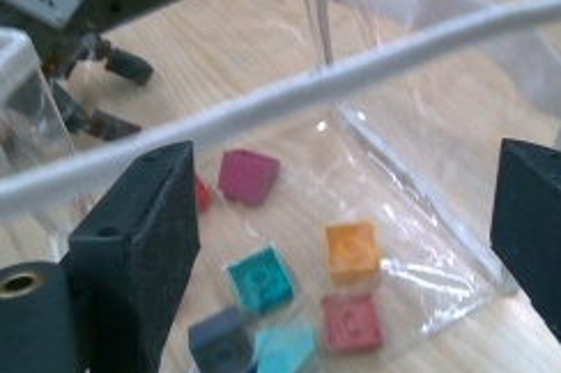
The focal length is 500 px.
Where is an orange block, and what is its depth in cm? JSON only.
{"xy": [352, 242], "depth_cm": 31.2}
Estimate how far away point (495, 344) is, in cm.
28.4
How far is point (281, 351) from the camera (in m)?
0.26
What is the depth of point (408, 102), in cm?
42.0
